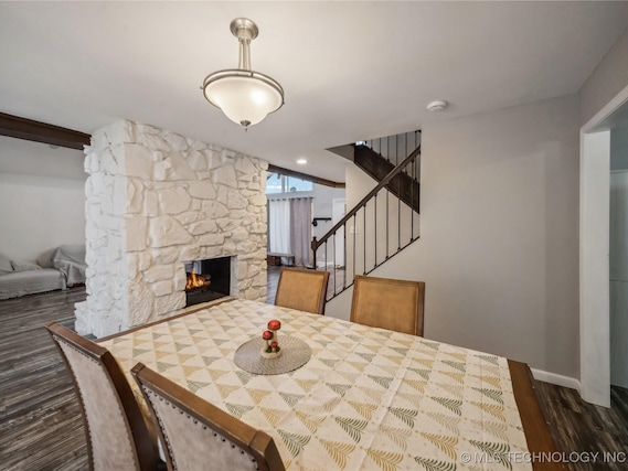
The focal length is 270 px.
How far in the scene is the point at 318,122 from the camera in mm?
2554

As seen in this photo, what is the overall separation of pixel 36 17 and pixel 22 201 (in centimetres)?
574

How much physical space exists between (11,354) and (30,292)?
9.44 feet

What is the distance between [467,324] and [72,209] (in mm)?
7522

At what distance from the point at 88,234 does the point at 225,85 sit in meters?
2.86

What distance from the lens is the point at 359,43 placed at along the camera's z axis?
1442mm

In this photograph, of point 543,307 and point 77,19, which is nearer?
point 77,19

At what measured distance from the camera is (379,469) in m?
0.65

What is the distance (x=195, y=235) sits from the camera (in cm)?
305

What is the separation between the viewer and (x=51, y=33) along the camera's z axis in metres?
1.36

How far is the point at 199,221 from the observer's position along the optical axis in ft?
10.1

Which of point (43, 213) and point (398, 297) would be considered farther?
point (43, 213)

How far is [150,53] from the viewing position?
4.93ft

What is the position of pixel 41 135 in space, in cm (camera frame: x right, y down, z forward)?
(-268, -99, 257)

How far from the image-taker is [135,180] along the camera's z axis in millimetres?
2511

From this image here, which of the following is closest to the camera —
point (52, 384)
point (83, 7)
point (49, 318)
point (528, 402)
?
point (528, 402)

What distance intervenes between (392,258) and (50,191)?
271 inches

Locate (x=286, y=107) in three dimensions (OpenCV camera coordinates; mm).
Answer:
(-233, -1067, 2218)

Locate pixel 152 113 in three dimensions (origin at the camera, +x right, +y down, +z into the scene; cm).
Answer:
(-142, -108, 231)

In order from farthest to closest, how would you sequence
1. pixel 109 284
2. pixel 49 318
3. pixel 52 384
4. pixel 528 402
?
pixel 49 318, pixel 109 284, pixel 52 384, pixel 528 402

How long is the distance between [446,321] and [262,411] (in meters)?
2.20

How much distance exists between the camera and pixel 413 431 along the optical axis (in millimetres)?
776

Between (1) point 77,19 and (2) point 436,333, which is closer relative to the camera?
(1) point 77,19
